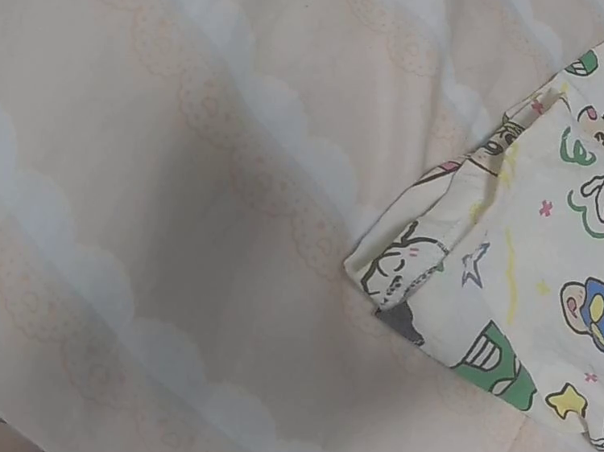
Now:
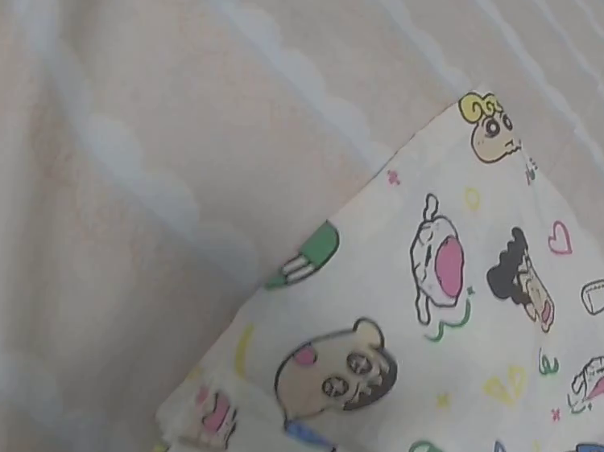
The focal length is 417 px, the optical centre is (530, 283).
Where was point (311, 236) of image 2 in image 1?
[584, 54]
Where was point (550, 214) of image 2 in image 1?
out of view
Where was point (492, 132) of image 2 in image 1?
out of view
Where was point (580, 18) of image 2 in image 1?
out of view
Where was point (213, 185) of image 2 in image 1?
[541, 2]
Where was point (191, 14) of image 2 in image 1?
out of view
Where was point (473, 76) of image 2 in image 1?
out of view
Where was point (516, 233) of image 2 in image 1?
out of view
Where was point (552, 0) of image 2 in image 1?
out of view
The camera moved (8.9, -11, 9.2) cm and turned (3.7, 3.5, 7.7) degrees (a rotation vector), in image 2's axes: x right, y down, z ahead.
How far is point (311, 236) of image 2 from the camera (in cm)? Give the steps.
In image 1: (584, 54)
Lens distortion: too large to triangulate
Depth ≈ 15.5 cm
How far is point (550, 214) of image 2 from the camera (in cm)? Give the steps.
In image 1: out of view, so can't triangulate
Depth ≈ 26.2 cm
